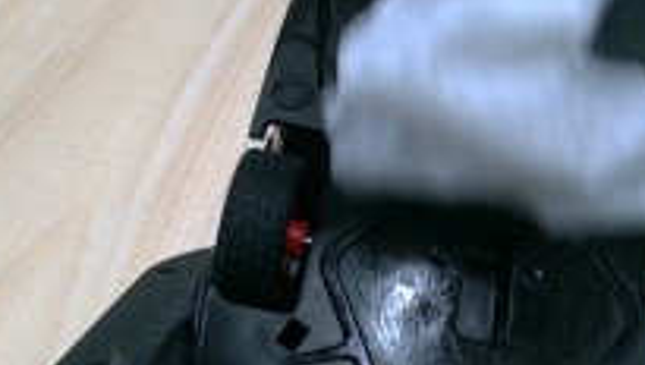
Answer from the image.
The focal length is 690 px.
**The black toy car at (473, 357) or the surface at (187, 67): which one is farther away from the camera?**
the surface at (187, 67)

**dist the surface at (7, 95) to the small wheel at (259, 224)? Roughly is fine. Say it as you would aloud.**
eleven centimetres

**Which lies at a shorter distance from the camera: the surface at (7, 95) or the surface at (435, 133)?**
the surface at (435, 133)

**The small wheel at (259, 224): more than 16 centimetres from the lens or not?**
no

**The surface at (533, 190) is how far from the camera? Roughly is fine. Say it as you would aloud.**
eight centimetres

**How far into the scene is the surface at (589, 114), counting from the camera? Roughly is fine. Say it as you would aloud.**
eight centimetres

